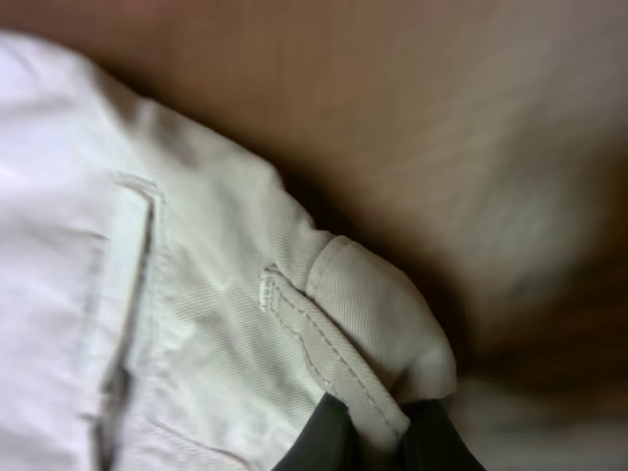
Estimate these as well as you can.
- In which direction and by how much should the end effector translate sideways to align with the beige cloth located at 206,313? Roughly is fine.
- Left: 0.06 m.
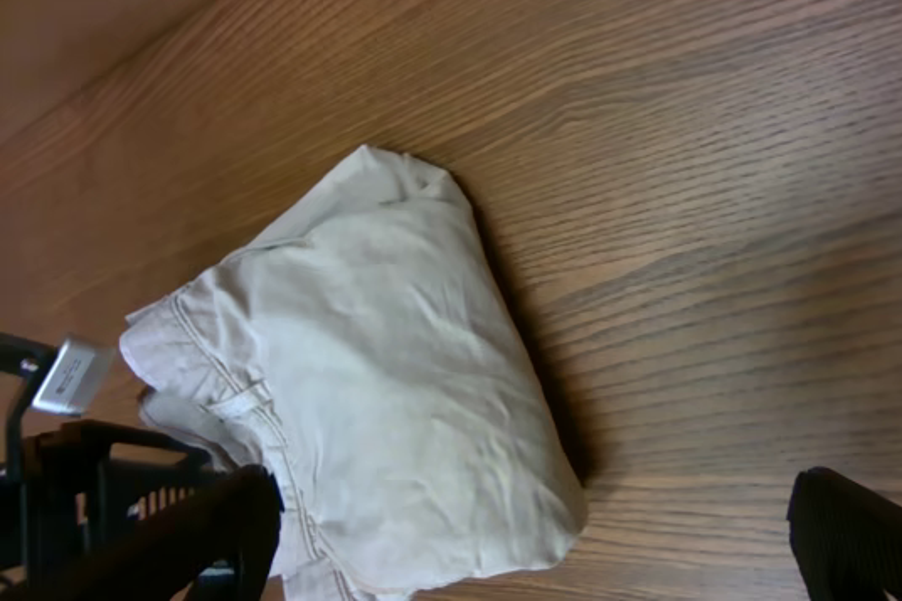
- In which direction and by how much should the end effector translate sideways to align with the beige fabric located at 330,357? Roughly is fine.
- Left: 0.12 m.
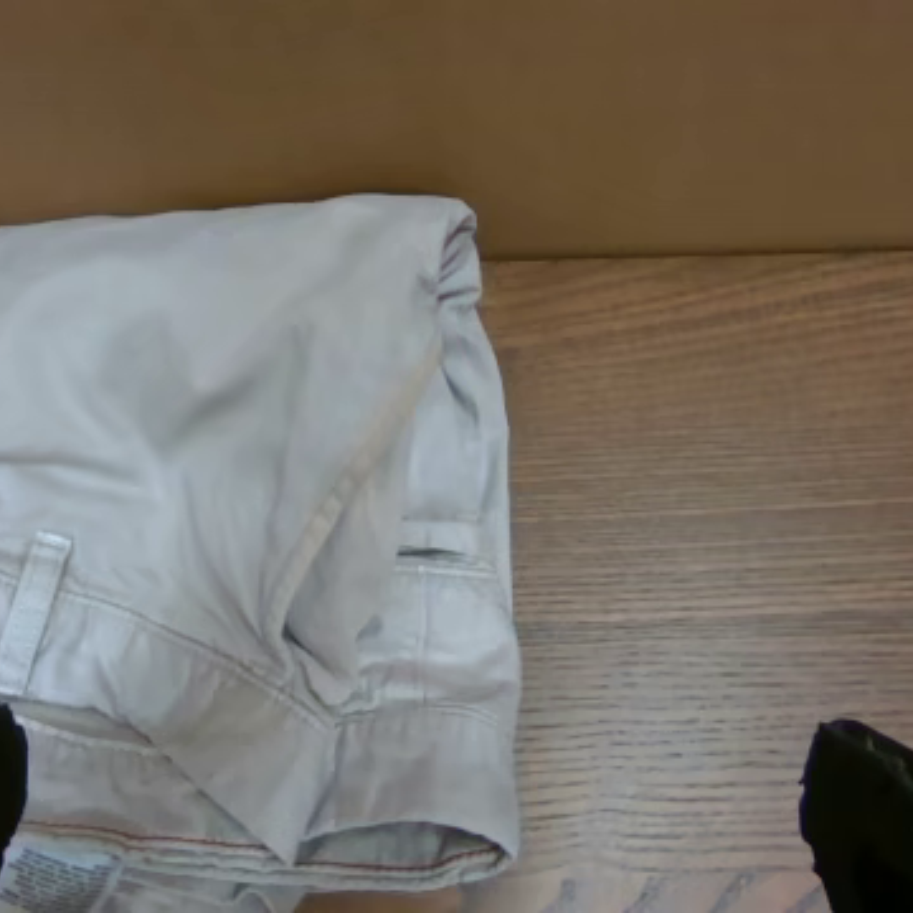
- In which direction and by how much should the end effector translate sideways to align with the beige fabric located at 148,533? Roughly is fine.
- Left: 0.10 m.
